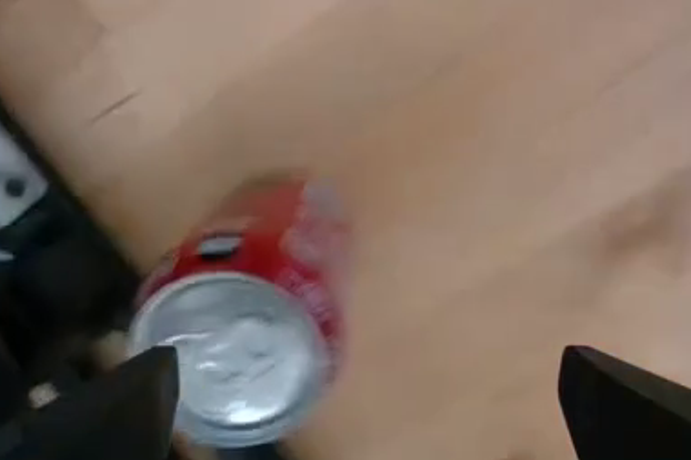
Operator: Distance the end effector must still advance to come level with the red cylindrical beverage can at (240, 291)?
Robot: 0.06 metres
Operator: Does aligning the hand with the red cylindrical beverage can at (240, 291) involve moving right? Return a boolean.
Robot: false
